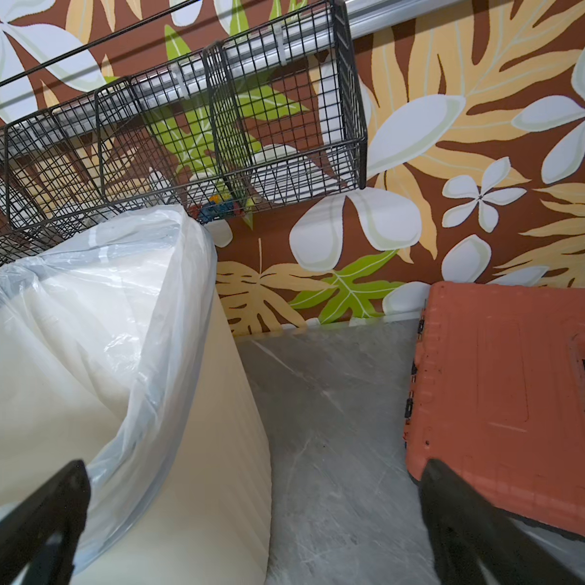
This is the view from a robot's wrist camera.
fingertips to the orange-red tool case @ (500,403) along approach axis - 19 centimeters
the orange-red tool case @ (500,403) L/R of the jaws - right
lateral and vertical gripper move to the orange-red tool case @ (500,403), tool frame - right by 25 centimeters and down by 16 centimeters
